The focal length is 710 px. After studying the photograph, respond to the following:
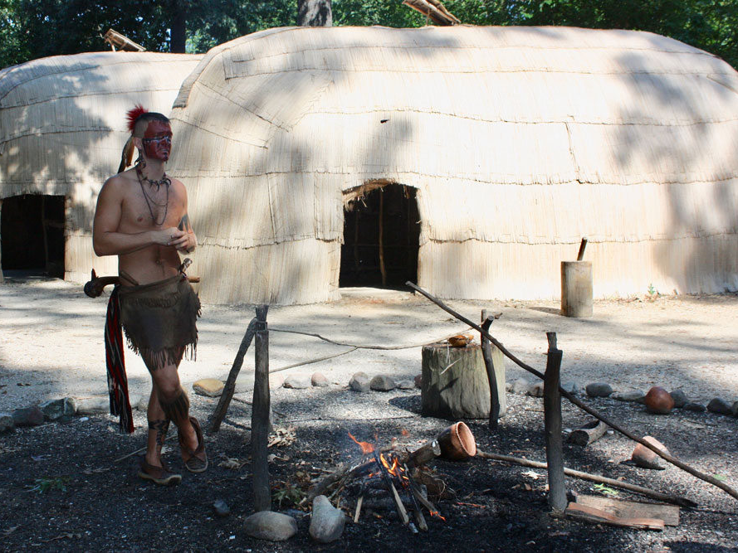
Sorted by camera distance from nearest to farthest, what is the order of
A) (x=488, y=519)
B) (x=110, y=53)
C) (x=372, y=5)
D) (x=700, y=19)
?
(x=488, y=519), (x=110, y=53), (x=700, y=19), (x=372, y=5)

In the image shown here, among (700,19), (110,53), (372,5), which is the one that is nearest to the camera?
(110,53)

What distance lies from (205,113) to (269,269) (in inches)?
100.0

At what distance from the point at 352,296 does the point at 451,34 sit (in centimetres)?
473

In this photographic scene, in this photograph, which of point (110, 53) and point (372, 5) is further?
point (372, 5)

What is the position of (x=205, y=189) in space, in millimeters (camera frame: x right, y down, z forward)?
(-2237, -1192, 9618)

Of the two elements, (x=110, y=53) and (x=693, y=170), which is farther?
(x=110, y=53)

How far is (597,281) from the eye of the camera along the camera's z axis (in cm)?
1018

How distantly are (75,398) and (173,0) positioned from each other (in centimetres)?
1897

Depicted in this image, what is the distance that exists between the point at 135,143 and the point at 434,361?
7.97ft

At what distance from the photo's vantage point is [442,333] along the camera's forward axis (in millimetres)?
7812

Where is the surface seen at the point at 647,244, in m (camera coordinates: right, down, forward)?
(4.05, -0.46, 10.38)

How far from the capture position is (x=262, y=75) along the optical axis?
33.9ft

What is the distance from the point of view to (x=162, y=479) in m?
3.61

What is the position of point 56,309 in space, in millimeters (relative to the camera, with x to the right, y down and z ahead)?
(-4186, 445, 9381)

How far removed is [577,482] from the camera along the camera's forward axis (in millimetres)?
3730

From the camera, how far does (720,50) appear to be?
56.5 feet

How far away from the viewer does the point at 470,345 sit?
16.4 ft

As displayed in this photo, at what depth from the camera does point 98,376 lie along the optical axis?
5928 millimetres

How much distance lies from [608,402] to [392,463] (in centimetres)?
242

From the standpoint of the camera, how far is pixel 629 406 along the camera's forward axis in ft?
16.9

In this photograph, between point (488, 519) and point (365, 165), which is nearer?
point (488, 519)

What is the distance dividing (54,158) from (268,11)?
1417 centimetres
